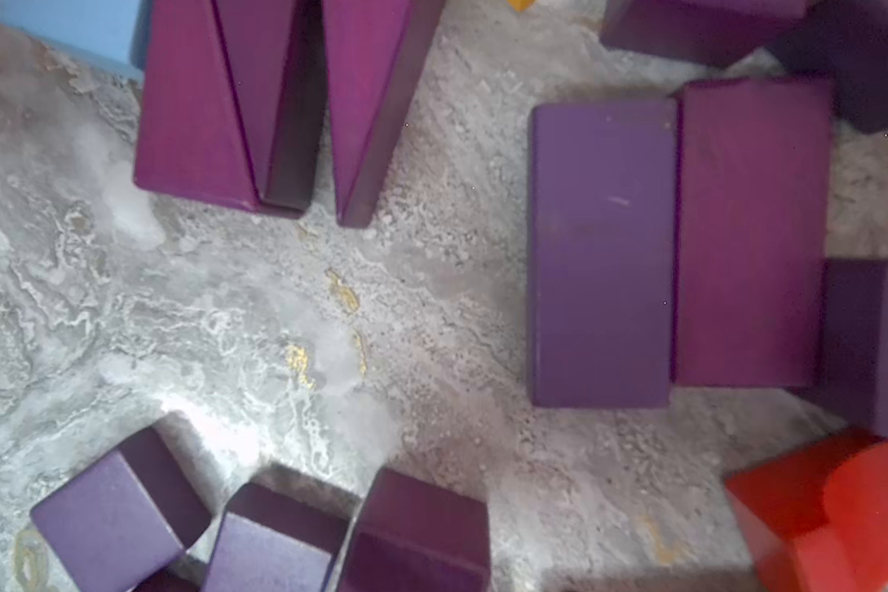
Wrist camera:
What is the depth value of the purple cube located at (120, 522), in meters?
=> 0.134 m
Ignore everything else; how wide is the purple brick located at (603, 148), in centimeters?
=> 3.0 cm
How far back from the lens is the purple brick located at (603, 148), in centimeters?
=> 11.3 cm
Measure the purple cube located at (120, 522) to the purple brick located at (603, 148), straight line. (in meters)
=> 0.137 m
